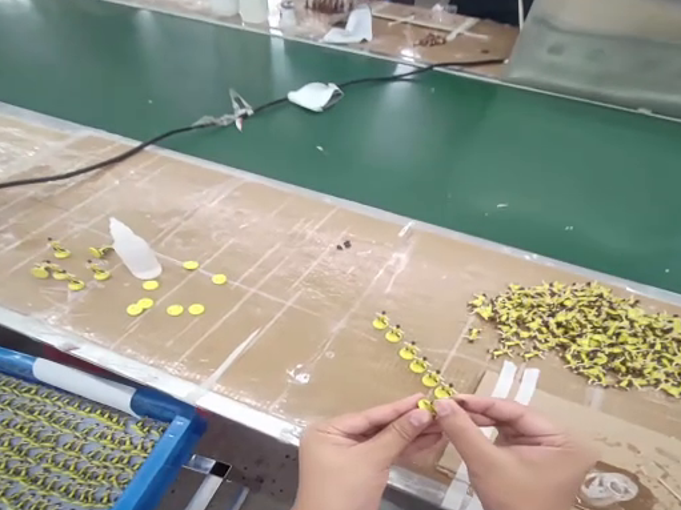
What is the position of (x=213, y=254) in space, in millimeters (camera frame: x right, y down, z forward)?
(-165, 2, 558)

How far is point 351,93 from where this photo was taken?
3.798 feet

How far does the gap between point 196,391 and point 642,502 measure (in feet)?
1.462

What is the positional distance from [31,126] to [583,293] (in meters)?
0.889

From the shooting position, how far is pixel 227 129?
0.834 meters

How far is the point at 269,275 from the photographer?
532mm

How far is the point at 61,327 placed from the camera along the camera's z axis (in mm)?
455

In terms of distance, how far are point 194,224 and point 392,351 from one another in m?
0.353

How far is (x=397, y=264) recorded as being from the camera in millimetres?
561

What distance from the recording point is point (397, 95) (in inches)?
44.24

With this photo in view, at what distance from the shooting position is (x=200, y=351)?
0.435 m

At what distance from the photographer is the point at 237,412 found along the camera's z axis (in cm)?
37.6

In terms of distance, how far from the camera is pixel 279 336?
1.493ft

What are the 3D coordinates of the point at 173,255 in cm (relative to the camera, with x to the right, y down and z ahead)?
(-21.6, 0.4, 55.3)

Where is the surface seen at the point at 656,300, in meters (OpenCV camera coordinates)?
(0.398, 0.078, 0.532)

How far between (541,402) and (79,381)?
56.4 centimetres
